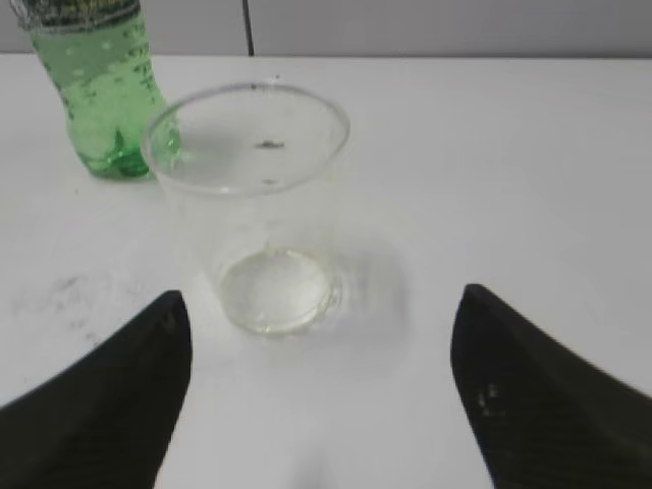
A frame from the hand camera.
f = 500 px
Estimate the distance from the camera to the surface at 284,39. No need to be exact. Spell it out. Seventeen inches
For the log: distance between the surface at 116,215 and the surface at 551,144? No need to be exact. Spell it out. Eleven inches
Find the real distance, not the image one, between the surface at 284,39 and the surface at 554,375. No need to be exact. Spell it out. Fifteen inches
